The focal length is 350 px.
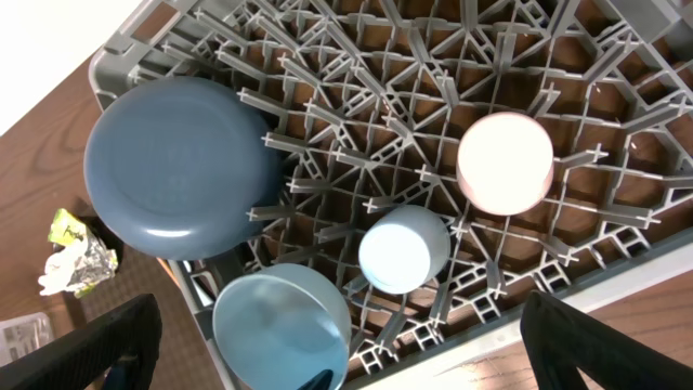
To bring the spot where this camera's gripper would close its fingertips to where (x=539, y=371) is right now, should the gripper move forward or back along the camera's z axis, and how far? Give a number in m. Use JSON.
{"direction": "back", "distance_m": 0.038}

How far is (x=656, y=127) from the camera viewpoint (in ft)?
0.948

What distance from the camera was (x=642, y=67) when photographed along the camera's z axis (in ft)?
0.975

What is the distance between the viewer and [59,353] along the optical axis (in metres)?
0.064

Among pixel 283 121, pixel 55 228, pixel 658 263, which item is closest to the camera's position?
pixel 658 263

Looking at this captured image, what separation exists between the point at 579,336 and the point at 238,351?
28.5 cm

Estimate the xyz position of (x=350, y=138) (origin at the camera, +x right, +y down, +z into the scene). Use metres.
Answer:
(0.008, -0.060, 0.386)

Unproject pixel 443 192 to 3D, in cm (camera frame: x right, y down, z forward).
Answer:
(10.0, -0.1, 35.1)

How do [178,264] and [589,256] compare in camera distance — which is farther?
[178,264]

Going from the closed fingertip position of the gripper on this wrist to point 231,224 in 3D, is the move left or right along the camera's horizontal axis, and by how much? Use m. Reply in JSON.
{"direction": "left", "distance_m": 0.110}

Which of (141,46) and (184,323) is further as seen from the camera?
(184,323)

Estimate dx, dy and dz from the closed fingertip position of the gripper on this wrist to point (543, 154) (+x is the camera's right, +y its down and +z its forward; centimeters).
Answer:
(12.7, -5.9, 12.7)

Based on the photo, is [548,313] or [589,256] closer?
[548,313]

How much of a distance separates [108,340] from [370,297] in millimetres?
329

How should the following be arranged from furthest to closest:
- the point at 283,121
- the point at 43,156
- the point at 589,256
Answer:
the point at 43,156
the point at 283,121
the point at 589,256

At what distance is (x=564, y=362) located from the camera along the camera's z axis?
0.259 feet

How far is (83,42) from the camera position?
1.732 ft

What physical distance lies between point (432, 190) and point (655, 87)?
202mm

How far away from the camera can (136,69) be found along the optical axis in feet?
1.469

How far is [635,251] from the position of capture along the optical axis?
29.7 centimetres

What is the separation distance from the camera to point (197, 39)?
1.519 ft

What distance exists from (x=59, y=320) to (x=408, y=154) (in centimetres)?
64.4

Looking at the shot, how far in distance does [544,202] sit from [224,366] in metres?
0.343

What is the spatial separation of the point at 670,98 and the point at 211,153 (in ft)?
1.314

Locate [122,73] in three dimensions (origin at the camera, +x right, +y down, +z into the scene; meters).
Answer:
(-0.279, -0.152, 0.441)

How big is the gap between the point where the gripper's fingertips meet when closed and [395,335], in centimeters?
25.3

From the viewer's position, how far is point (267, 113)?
1.354 feet
